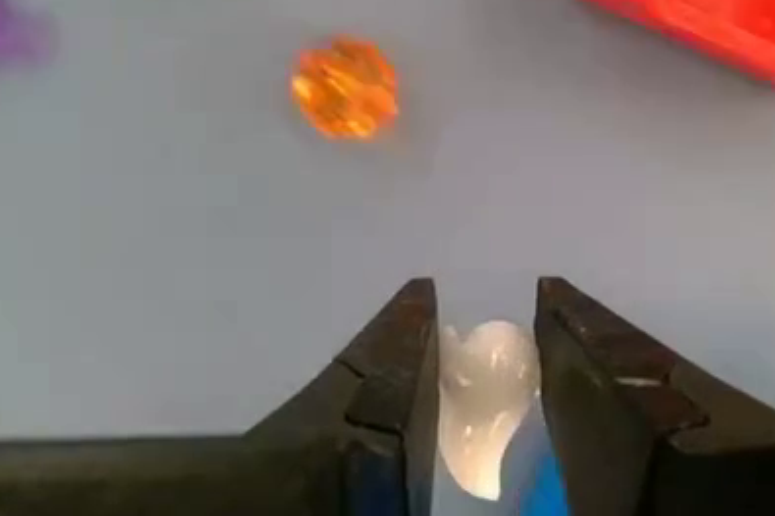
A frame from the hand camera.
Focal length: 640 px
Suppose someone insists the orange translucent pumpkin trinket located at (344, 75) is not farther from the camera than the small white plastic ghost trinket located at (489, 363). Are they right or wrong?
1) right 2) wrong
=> 2
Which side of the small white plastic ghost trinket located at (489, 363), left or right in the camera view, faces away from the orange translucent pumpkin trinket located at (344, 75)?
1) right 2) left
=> 1
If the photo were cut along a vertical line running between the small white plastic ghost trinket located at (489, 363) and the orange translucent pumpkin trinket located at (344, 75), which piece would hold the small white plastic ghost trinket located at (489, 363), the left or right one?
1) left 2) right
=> 2
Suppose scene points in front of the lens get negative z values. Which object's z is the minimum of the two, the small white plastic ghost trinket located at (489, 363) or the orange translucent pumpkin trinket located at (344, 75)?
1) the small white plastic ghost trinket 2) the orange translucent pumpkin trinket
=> 2
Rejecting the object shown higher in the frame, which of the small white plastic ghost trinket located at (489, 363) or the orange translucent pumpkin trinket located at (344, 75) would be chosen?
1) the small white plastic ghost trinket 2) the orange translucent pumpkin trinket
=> 1
